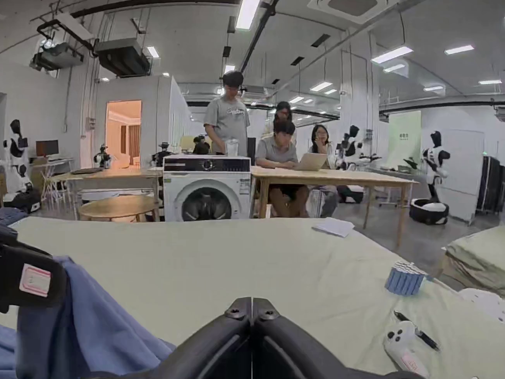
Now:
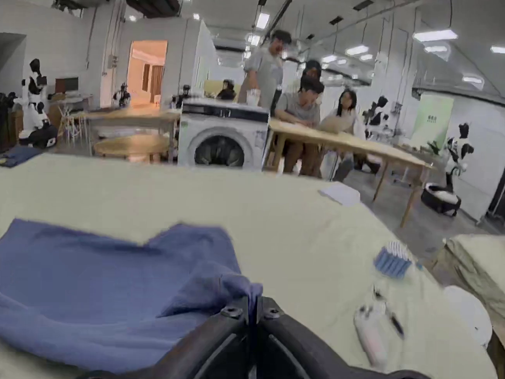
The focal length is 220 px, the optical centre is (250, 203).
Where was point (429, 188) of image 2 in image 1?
[415, 203]
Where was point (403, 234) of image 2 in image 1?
[403, 253]
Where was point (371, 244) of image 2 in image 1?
[378, 269]
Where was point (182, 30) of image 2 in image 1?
[154, 88]
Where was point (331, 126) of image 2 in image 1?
[310, 163]
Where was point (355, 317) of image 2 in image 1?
[385, 343]
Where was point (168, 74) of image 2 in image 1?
[145, 133]
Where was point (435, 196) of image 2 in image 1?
[423, 209]
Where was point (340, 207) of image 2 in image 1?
[338, 238]
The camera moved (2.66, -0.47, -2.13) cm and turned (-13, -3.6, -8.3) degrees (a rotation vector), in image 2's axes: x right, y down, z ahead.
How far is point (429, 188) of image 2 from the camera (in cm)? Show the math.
Same point in image 1: (415, 203)
Lens distortion: too large to triangulate
Depth by eye ~ 290.1 cm
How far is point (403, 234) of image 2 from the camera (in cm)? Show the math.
Same point in image 1: (403, 253)
Lens distortion: too large to triangulate
Depth by eye ~ 195.6 cm
